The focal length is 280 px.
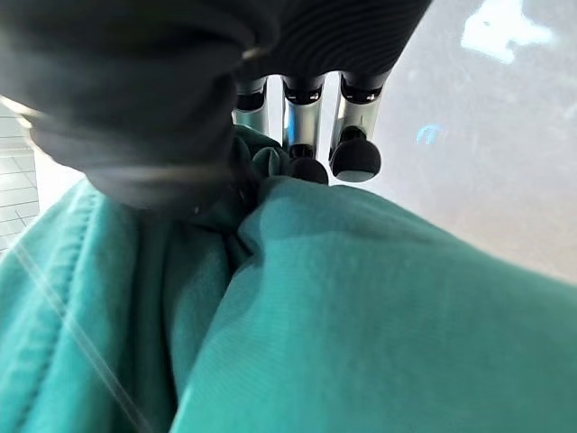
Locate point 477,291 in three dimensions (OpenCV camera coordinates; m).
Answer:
(0.044, 0.014, 0.063)

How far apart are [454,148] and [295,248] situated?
16.70 inches

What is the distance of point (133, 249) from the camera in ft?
0.24

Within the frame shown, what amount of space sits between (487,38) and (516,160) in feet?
0.52

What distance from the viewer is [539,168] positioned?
1.141 ft

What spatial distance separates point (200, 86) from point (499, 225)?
1.490 feet

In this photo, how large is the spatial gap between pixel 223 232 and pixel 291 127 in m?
0.06

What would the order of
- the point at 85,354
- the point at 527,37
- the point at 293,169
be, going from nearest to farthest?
the point at 85,354 < the point at 293,169 < the point at 527,37

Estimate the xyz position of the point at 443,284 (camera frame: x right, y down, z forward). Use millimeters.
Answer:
(38, 12, 65)

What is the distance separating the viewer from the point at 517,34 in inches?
13.43

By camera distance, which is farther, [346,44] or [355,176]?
[355,176]

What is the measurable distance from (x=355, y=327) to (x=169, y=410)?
0.148 feet

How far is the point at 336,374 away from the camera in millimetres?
58

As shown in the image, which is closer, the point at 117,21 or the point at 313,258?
the point at 117,21

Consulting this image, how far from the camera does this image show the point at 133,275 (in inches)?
2.79

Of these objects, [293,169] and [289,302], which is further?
[293,169]

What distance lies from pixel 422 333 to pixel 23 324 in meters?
0.09

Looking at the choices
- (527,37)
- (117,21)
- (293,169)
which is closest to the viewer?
(117,21)

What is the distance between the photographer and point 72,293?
64mm

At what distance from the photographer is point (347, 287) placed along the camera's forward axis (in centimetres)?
6.8

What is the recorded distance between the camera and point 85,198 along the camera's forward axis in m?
0.08

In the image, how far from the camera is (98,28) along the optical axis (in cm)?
3.8

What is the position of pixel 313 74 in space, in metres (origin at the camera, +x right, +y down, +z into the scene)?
(0.011, -0.044, 0.081)
